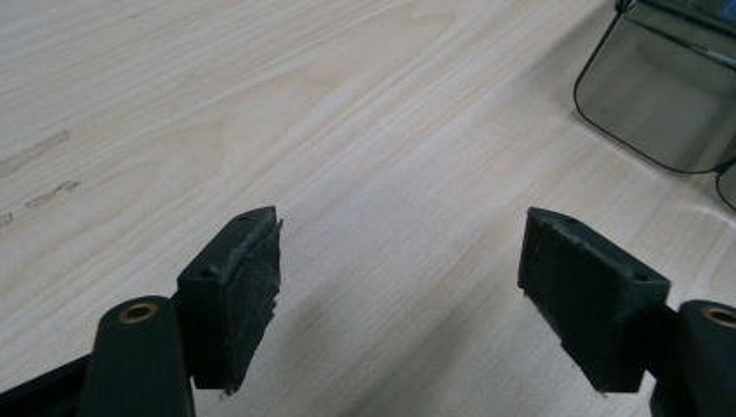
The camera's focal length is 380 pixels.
Seen from the camera, of point [328, 367] and point [183, 26] the further one is point [183, 26].
Looking through the camera, point [33, 218] is about 13.7 centimetres away.
The range from the camera to point [302, 186] is 14.7 centimetres.
A string stretched from point [280, 148] to point [99, 256] would measure 7.5 centimetres.
Point [99, 256] has a depth from the camera of 13.1 centimetres.
The z-distance from the camera to point [651, 216] is 14.4 centimetres.
